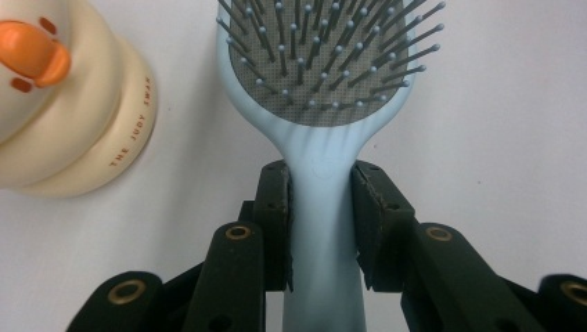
- Distance (the blue hairbrush at 326,104, pixel 58,53) (inches): 3.8
- 3D distance between pixel 490,186 and pixel 107,145 (inches): 7.9
- pixel 356,76 depth value (inches): 3.1
- the blue hairbrush at 326,104 distance from viewpoint (inches): 3.2
- nearer to lens (pixel 58,53 / pixel 490,186): pixel 58,53
- pixel 107,145 depth value (inches): 5.8
- pixel 229,183 z-depth (inches): 6.7
